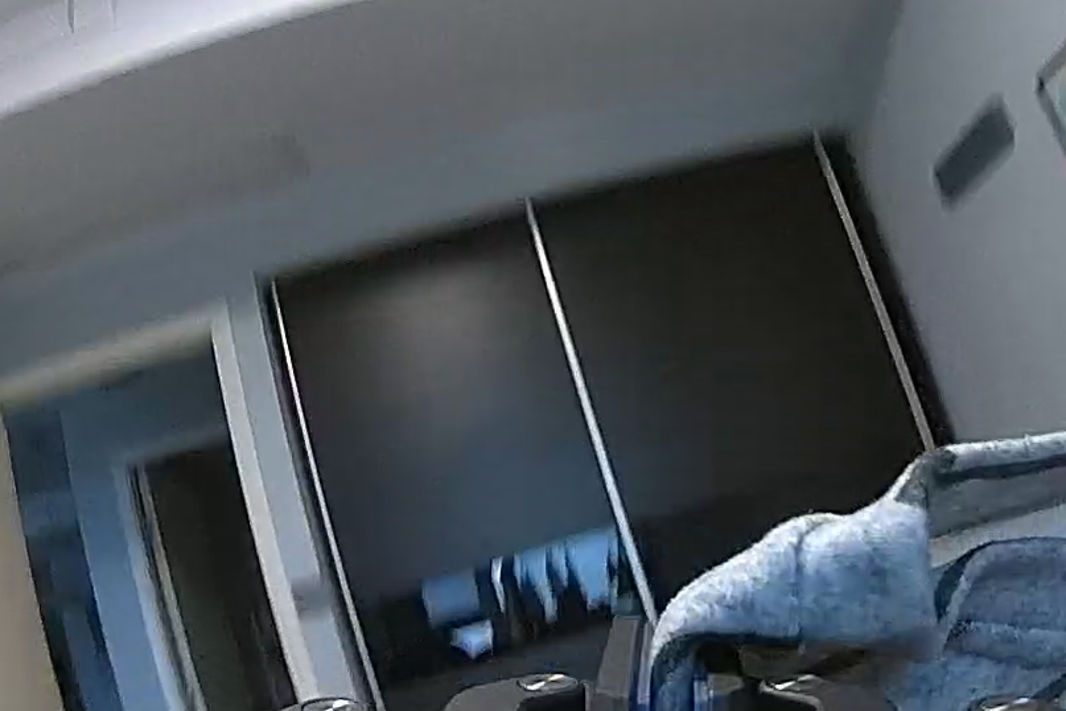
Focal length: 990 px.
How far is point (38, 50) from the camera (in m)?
1.704
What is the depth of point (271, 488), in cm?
250.9
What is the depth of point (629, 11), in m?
2.281
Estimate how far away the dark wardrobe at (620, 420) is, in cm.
290.1
